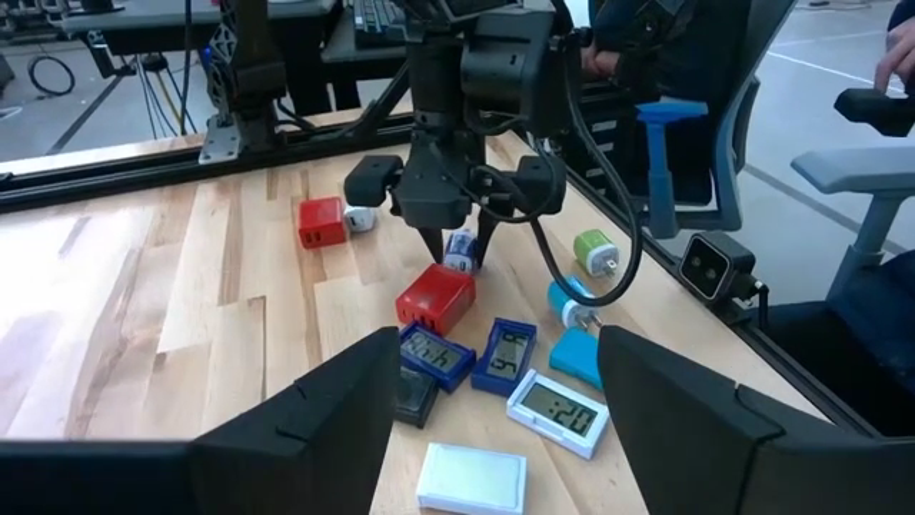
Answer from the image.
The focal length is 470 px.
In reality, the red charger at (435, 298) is 5.9 cm wide.
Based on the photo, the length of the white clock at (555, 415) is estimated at 6.3 cm.
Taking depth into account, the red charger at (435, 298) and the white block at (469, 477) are 14.7 cm apart.
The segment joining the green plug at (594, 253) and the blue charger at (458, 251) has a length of 12.5 cm.
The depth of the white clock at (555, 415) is 30.6 cm.
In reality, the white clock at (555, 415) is 3.7 cm wide.
